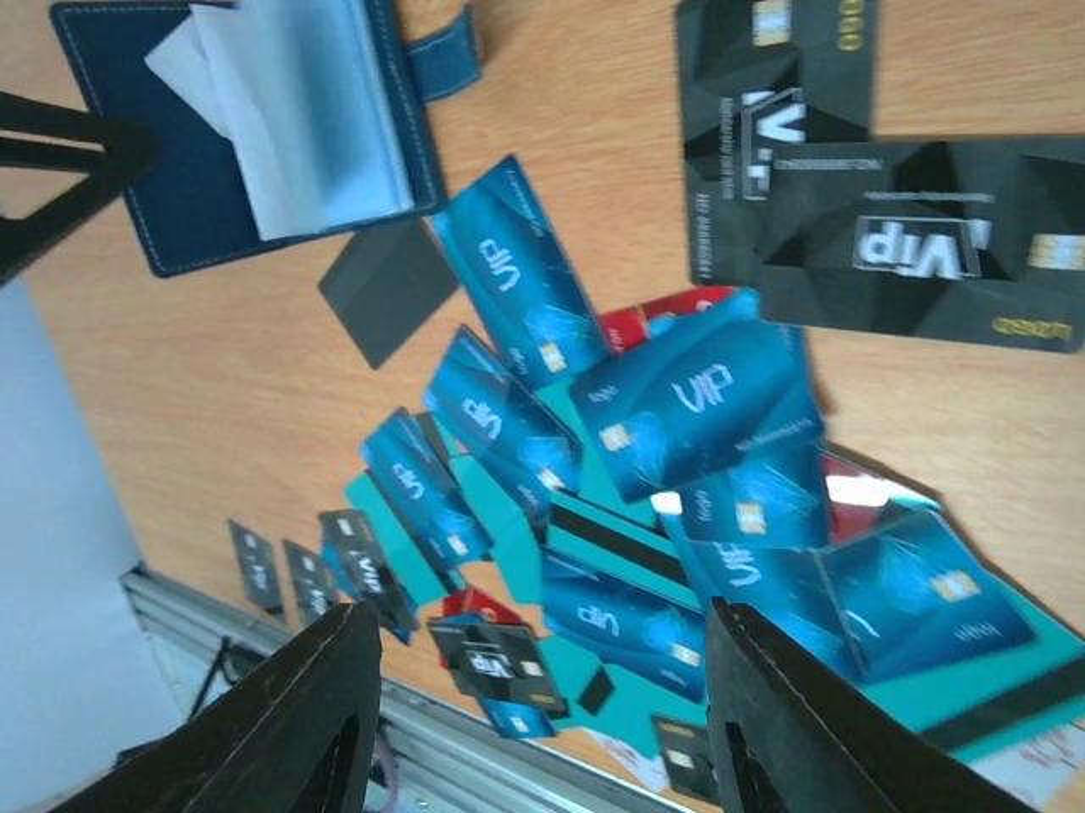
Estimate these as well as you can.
Query: By the rule that equal-sized things look smaller with distance, which of two equal-sized objects at these positions would seem largest, the black VIP card @ (255, 551) or the blue chip card @ (499, 237)?
Result: the blue chip card
Query: If a torch held at the camera lights two identical objects, which ends up lit more weakly, the black VIP card @ (255, 551) or the blue chip card @ (499, 237)?
Result: the black VIP card
Query: Viewed from the camera, which direction does the blue chip card @ (499, 237) move if it trades places with the black VIP card @ (255, 551): left or right?
Result: left
Query: Would 'it's to the left of the black VIP card @ (255, 551)' be a correct hint for locating the blue chip card @ (499, 237) in this photo?
Result: no
